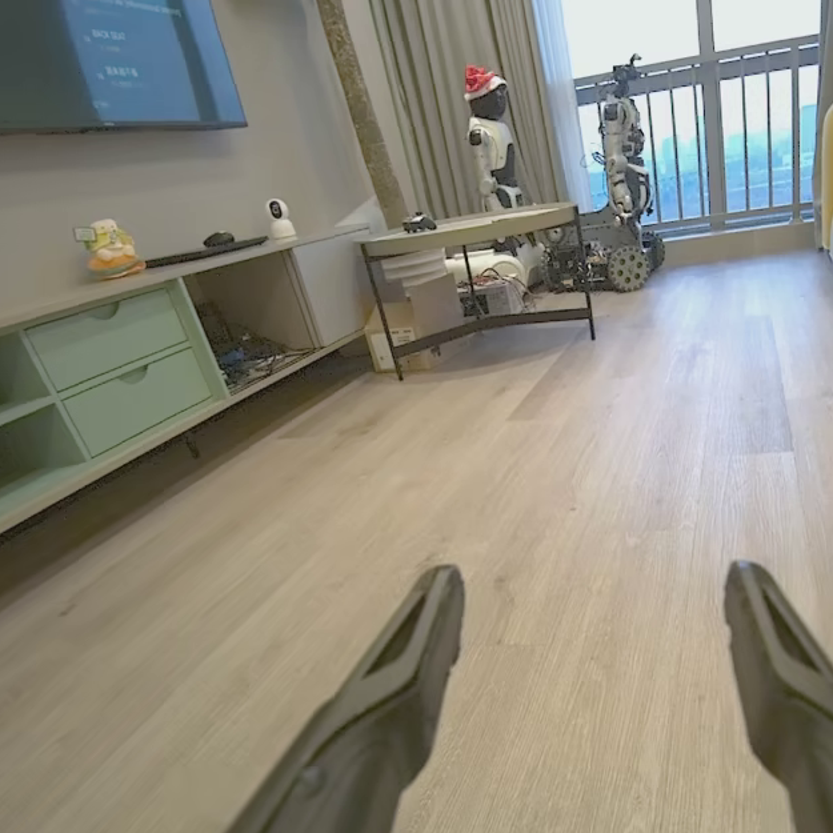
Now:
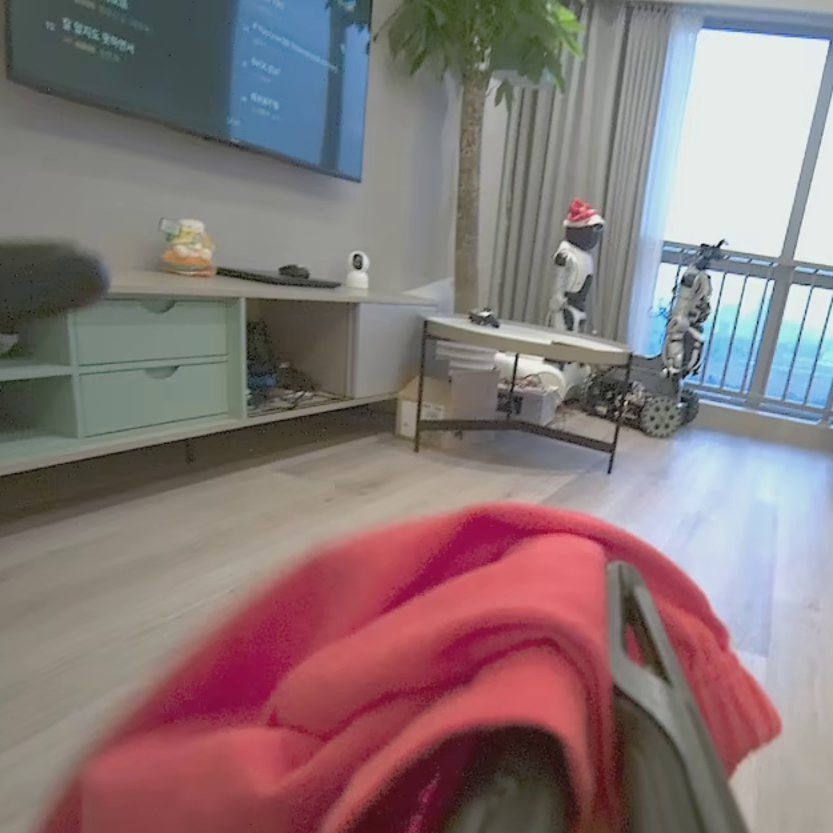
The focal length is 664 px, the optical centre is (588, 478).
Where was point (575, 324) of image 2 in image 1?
[512, 201]
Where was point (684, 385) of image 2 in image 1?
[642, 228]
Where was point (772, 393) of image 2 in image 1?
[735, 207]
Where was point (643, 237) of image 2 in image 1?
[551, 84]
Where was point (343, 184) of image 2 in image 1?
[230, 134]
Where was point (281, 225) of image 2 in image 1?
[187, 196]
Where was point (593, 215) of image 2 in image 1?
[492, 77]
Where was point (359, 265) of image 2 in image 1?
[278, 213]
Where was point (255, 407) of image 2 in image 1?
[234, 384]
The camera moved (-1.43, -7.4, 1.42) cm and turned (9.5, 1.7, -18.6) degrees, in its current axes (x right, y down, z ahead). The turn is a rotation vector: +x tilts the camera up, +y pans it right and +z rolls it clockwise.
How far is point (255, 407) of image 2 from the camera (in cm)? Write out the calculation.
Same point in image 1: (234, 384)
Lens distortion: small
Corrected for the turn = (234, 384) rotated by (-9.5, -1.7, 18.6) degrees = (248, 382)
Parallax in y = 382 - 407 = -25 px
Pixels from centre = 382 - 478 = -96 px
Depth = (focal length · move down - pixels from centre · move ahead) / parallax = (664 · (-7.4) - (-96) · 1.42) / (-25) = (-4913.6 - (-136.32)) / (-25) = -4777.28 / (-25) = 191.1 cm
